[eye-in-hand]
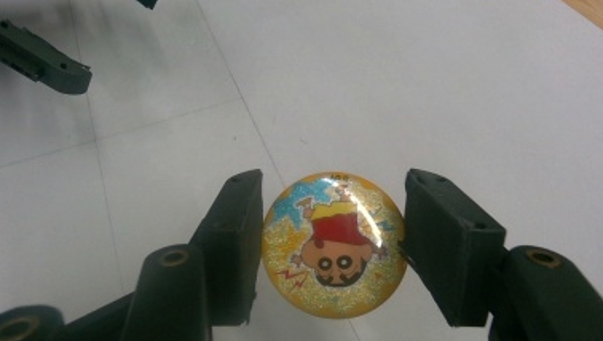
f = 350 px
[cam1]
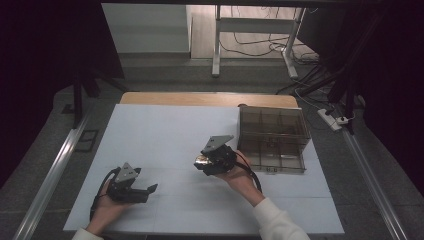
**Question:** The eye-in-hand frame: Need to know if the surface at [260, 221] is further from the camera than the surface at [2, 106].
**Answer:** No.

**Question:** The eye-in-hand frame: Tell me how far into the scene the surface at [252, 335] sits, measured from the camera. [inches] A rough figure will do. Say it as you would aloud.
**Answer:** Six inches.

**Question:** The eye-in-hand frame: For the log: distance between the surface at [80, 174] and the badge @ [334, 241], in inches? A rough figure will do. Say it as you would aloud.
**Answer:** Seven inches.

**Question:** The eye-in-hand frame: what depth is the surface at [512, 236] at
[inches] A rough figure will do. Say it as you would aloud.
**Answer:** Seven inches.

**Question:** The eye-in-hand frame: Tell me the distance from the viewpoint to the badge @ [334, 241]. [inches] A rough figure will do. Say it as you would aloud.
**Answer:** Three inches.

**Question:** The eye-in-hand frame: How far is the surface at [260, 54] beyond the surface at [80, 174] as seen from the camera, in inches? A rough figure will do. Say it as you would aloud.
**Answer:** Two inches.

